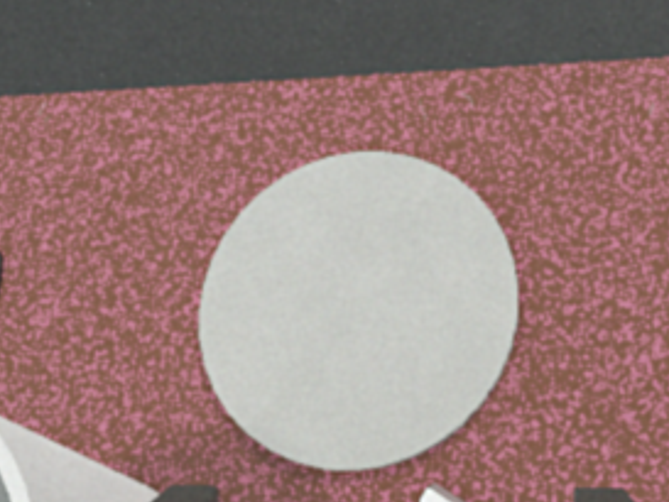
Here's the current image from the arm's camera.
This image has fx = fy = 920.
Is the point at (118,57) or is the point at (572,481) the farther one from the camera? the point at (118,57)
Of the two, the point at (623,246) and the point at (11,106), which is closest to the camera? the point at (623,246)
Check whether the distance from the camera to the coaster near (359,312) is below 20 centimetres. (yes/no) no
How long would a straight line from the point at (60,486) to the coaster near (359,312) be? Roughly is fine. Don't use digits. ten centimetres
